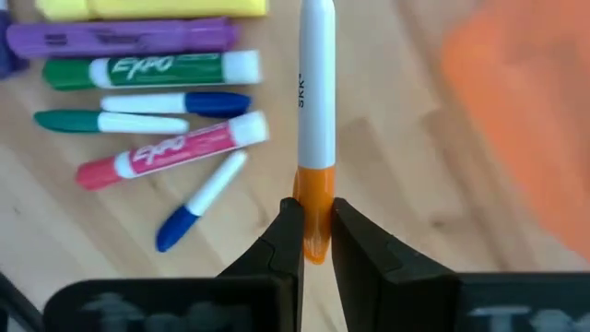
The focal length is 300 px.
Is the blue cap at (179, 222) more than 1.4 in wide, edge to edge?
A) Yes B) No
B) No
